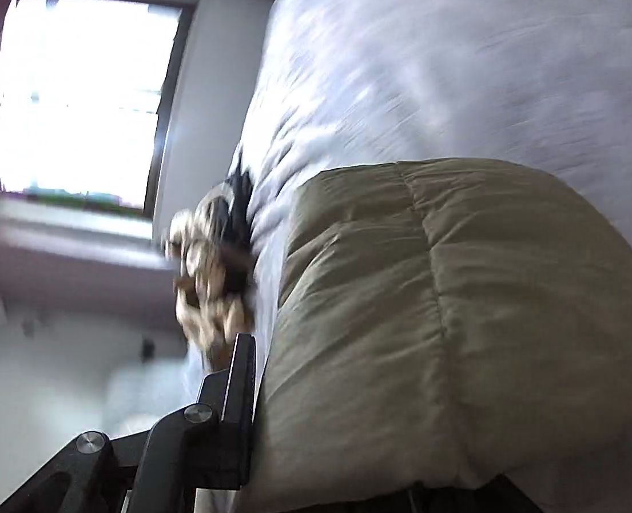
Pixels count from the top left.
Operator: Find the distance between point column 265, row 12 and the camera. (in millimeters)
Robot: approx. 1302 millimeters
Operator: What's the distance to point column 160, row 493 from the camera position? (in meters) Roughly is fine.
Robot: approx. 0.05 meters
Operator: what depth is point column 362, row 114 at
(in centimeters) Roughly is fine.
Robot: approx. 43 centimeters
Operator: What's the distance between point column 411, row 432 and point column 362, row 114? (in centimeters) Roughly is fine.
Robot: approx. 43 centimeters
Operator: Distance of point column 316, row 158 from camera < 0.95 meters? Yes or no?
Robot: yes
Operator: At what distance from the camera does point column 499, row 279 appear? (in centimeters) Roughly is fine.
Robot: approx. 9 centimeters
